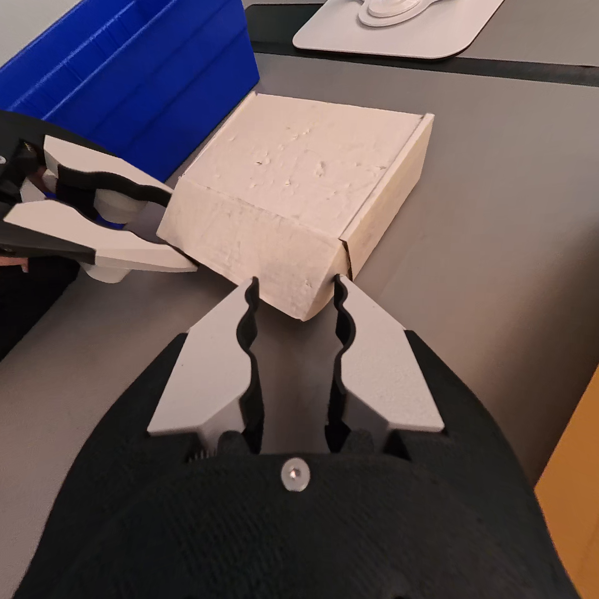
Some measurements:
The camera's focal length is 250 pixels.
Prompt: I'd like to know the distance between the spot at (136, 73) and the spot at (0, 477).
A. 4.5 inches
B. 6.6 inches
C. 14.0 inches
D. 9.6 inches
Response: C

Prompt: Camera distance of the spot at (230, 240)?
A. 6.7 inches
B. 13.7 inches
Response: A

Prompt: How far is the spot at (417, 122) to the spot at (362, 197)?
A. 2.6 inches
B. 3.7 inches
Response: A

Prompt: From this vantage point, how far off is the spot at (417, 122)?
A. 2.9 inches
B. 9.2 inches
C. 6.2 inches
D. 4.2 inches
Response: C

